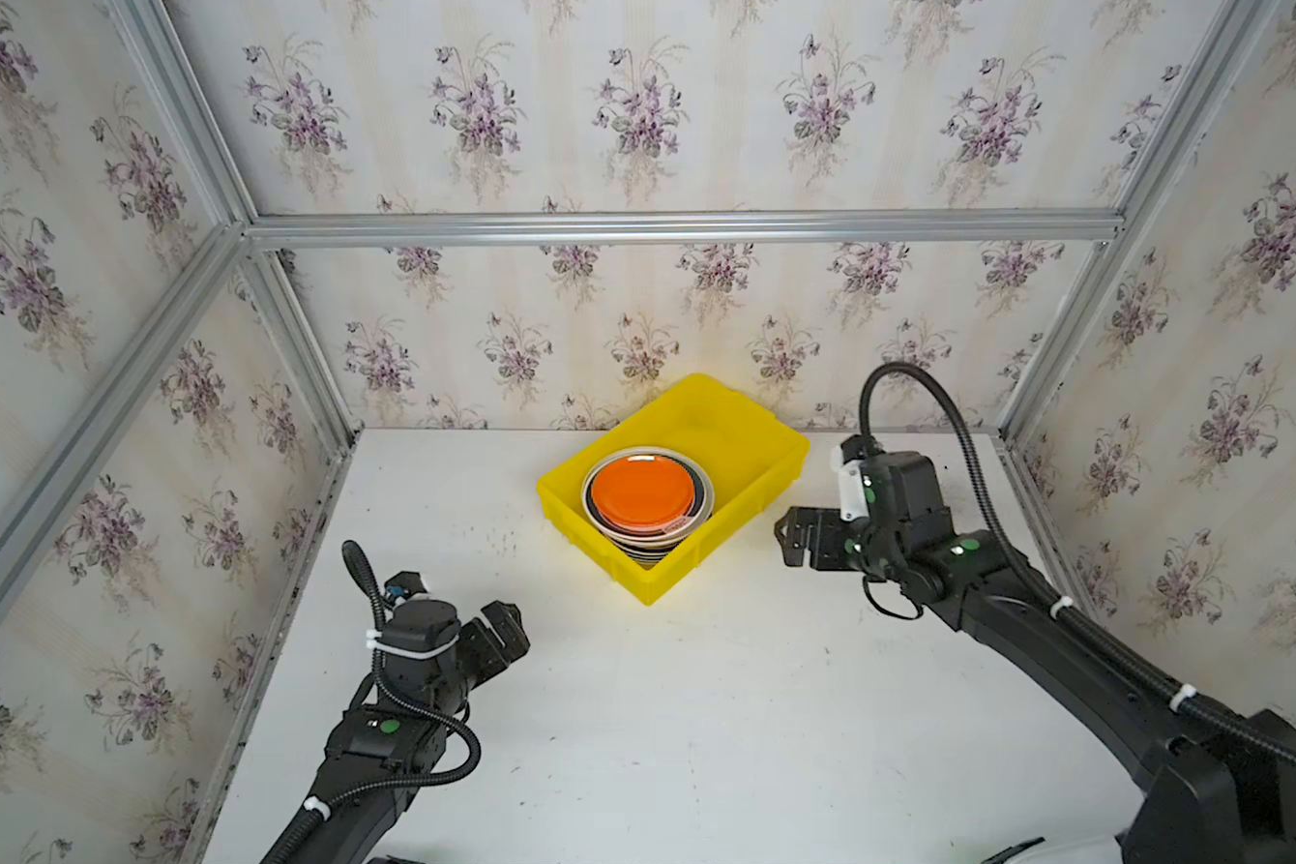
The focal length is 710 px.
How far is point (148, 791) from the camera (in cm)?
79.9
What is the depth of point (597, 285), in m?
1.103
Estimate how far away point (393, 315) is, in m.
1.135
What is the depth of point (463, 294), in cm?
112.4
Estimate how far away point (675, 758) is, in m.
0.871
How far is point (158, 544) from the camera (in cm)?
82.0
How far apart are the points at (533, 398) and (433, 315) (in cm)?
21.0
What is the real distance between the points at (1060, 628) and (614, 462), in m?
0.685
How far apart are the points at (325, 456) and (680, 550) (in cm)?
68.2
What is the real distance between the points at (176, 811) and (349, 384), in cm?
67.7
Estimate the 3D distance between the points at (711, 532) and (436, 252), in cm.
59.1
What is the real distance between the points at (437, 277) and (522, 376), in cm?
20.8
